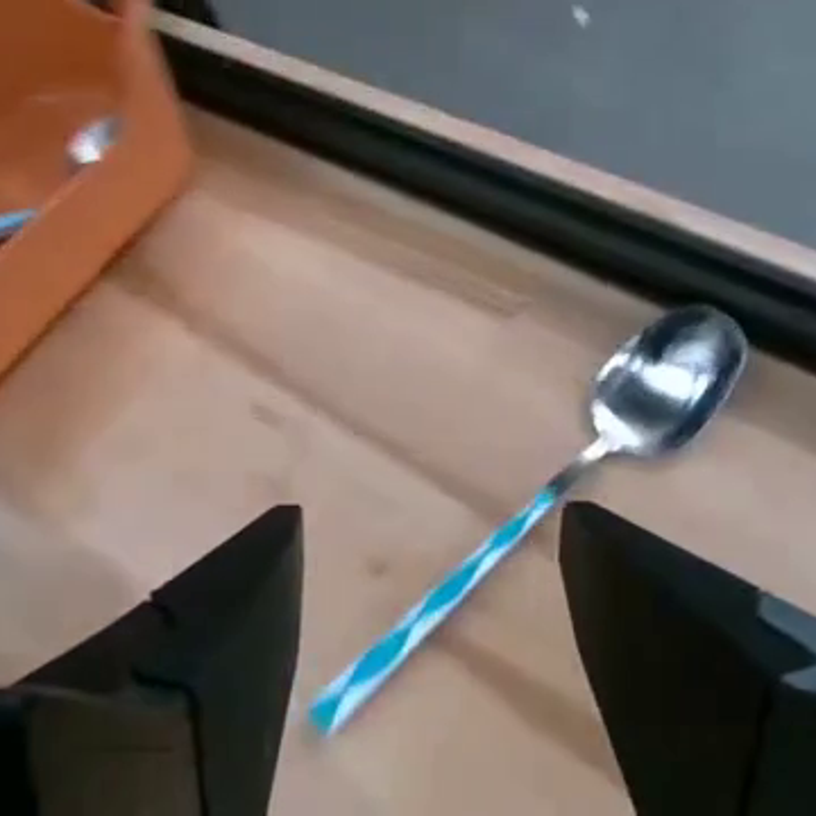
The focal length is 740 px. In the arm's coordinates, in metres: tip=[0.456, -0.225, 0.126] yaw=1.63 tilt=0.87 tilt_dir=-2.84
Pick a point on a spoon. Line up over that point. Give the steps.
Spoon: at (667, 375)
Spot straight below the gripper: (517, 661)
Gap right in the image ~ 0.055 m
Gap up in the image ~ 0.081 m
Image right, in the arm's axes = (cos(yaw), sin(yaw)) = (cos(1.63), sin(1.63)) = (-0.059, 0.998)
Image up, in the arm's axes = (-sin(yaw), cos(yaw)) = (-0.998, -0.059)
Move = gap right * image right + gap up * image up = 0.055 * (-0.059, 0.998) + 0.081 * (-0.998, -0.059) = (-0.084, 0.050) m
Target = tip + move = (0.456, -0.225) + (-0.084, 0.050) = (0.372, -0.175) m
Distance to move = sqrt((-0.084)**2 + 0.050**2) = 0.098 m
Lined up already (within 0.02 m)? 0.098 >= 0.02, so no
